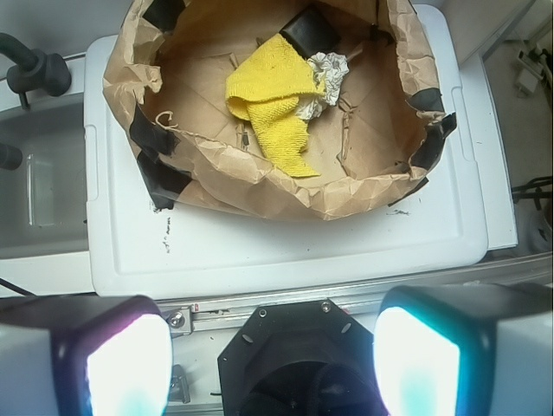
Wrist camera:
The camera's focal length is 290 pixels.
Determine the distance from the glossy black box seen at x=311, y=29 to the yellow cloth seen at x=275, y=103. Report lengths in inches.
Around 3.5 in.
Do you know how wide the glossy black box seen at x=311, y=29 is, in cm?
The glossy black box seen at x=311, y=29: about 4.9 cm.
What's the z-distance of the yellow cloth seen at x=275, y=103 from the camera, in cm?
It's about 27.2 cm away.
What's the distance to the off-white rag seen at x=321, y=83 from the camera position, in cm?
Approximately 27.6 cm.
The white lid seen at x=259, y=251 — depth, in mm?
307 mm from the camera.
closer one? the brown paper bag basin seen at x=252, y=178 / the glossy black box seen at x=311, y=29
The brown paper bag basin is nearer.
